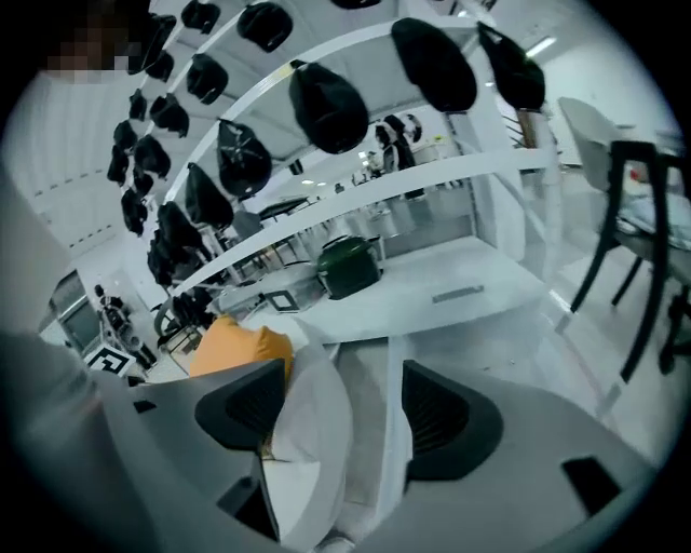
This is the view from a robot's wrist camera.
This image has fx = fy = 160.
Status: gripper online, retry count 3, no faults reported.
(1) Which has more distance from the camera: the spot at pixel column 289, row 273 or the spot at pixel column 365, row 323?
Solution: The spot at pixel column 289, row 273
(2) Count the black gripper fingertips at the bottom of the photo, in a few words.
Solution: Two fingertips
(3) What is the depth value of the spot at pixel column 219, row 264?
Solution: 57.8 centimetres
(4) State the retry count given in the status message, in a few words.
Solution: 3 retries
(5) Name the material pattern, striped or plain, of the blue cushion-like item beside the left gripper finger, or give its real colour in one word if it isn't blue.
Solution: Orange
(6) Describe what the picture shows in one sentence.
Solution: A fisheye view shows a gripper with black fingertips in front of a white rack, with rows of hanging black items, a dark green container on a shelf and a soft orange item at the left.
